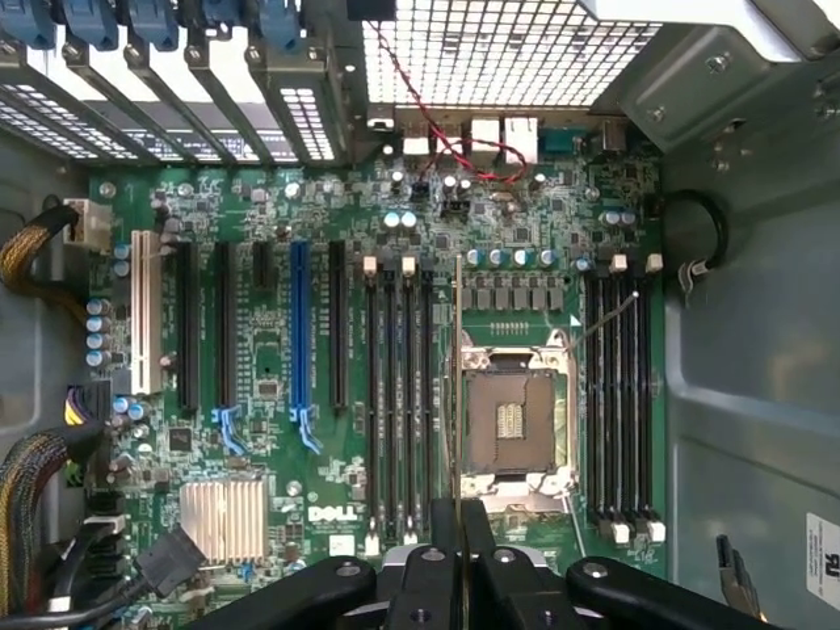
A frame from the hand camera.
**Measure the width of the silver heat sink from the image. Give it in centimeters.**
4.5 cm

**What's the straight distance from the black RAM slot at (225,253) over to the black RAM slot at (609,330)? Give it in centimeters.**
21.9 cm

